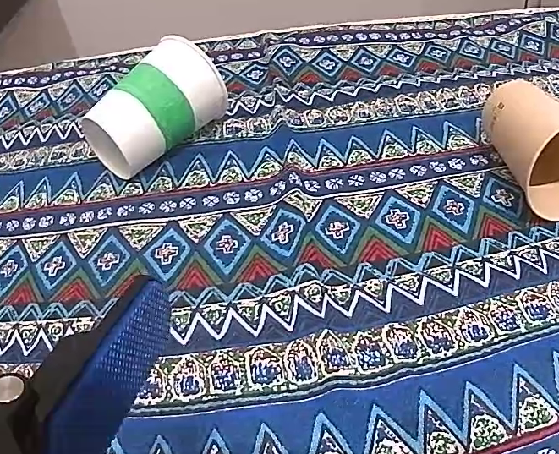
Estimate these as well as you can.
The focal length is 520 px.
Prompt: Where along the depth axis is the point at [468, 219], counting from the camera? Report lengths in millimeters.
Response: approx. 301 mm

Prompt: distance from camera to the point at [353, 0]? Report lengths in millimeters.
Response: approx. 1136 mm

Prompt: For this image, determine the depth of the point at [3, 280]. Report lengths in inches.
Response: approx. 11.7 in

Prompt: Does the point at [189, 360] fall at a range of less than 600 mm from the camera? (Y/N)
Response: Y

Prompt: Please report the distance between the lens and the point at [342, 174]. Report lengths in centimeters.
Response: approx. 34.4 cm

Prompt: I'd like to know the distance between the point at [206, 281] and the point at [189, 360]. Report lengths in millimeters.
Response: approx. 51 mm

